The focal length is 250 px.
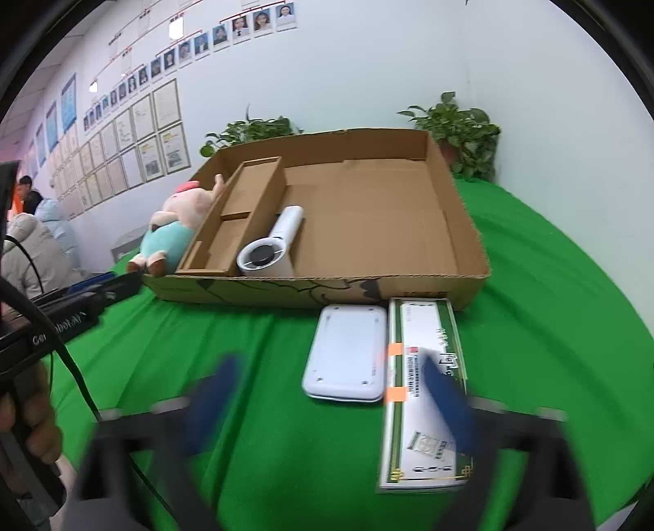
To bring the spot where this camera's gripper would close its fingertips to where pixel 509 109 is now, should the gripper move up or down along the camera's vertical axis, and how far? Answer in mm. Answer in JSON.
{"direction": "up", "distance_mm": 670}

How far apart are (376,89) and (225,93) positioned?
71.0 centimetres

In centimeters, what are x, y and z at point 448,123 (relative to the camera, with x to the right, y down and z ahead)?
(50.3, -66.0, 80.7)

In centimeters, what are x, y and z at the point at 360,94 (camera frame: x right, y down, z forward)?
(13.8, -78.2, 82.8)

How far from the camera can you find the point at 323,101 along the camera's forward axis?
874mm

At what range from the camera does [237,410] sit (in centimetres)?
17.7

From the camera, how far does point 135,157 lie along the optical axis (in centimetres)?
115.5

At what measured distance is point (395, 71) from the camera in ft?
2.400

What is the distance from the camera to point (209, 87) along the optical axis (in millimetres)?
874

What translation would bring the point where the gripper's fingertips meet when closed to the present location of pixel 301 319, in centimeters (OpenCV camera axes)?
(-2.8, 0.2, 12.7)

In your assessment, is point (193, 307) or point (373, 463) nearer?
point (373, 463)

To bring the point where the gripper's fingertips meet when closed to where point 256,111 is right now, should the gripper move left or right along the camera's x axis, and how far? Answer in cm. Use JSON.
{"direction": "left", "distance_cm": 32.7}

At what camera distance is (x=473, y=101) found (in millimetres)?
722

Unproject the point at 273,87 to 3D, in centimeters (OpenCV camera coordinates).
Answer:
(-24.0, -87.0, 85.8)

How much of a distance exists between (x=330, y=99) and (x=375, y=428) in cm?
113.0

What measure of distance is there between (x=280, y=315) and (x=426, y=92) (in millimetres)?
1061

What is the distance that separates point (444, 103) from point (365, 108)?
34.1 centimetres

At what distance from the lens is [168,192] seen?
1281 mm

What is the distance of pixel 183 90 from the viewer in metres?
0.883

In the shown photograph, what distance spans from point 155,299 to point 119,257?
125.0 centimetres

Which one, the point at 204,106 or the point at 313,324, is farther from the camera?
the point at 204,106

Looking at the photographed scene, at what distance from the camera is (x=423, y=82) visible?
0.735 meters

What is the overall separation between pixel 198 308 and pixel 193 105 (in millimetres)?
1276

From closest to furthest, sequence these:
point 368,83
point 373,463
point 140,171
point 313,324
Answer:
point 373,463 → point 313,324 → point 368,83 → point 140,171

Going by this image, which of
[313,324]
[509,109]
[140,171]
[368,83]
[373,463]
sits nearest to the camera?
[373,463]

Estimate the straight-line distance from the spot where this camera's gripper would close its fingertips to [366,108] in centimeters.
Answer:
107.2

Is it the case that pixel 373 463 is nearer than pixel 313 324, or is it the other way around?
pixel 373 463
